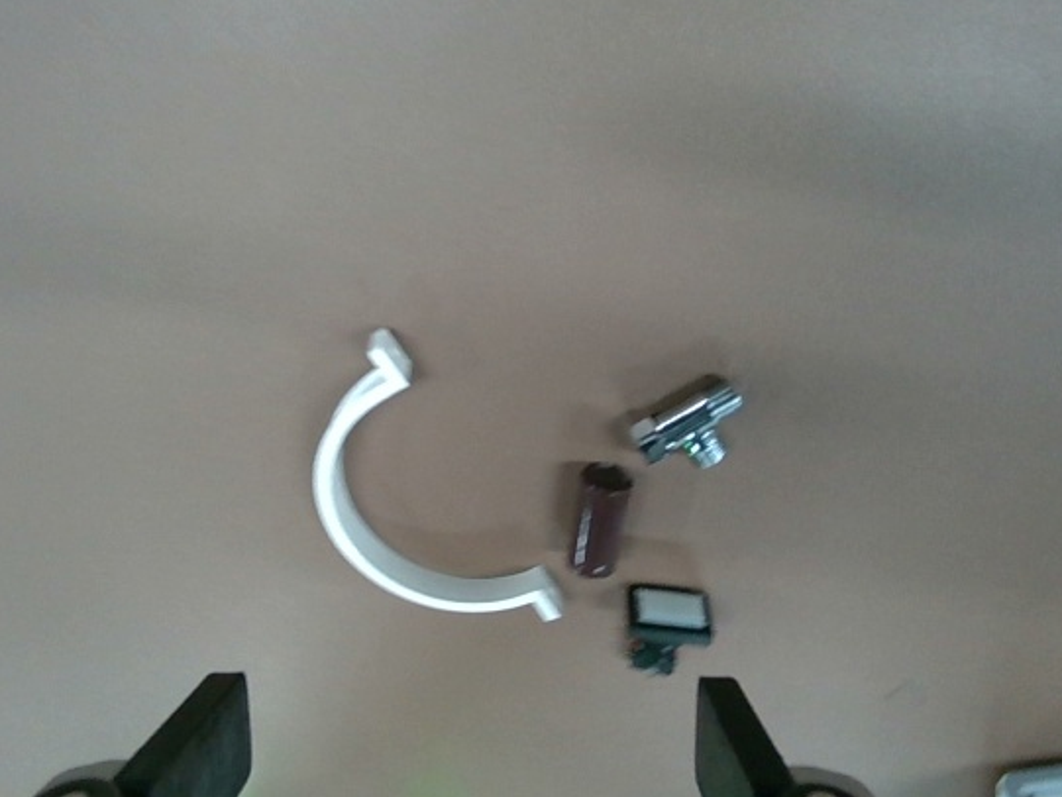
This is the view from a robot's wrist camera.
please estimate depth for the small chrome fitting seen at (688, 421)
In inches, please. Approximately 15.7 inches.
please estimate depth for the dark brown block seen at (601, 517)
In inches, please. Approximately 16.5 inches.
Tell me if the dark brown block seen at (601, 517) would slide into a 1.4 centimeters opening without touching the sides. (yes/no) No.
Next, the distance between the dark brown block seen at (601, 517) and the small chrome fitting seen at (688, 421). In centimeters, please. Approximately 7.1 centimeters.
